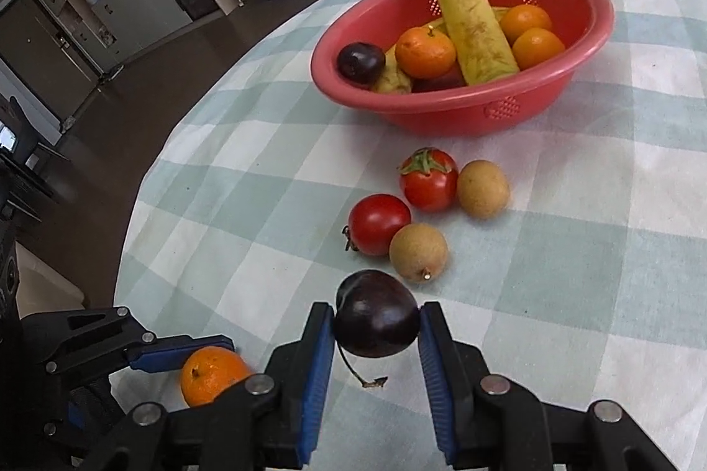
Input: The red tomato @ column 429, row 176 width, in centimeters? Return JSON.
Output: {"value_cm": 2.8}
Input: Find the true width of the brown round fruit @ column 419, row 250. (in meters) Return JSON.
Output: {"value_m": 0.026}
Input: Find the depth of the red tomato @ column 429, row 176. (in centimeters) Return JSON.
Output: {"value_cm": 17.9}
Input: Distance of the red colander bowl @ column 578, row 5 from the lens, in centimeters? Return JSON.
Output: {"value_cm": 18.6}
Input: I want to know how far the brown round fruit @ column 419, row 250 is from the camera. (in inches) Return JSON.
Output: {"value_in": 6.5}
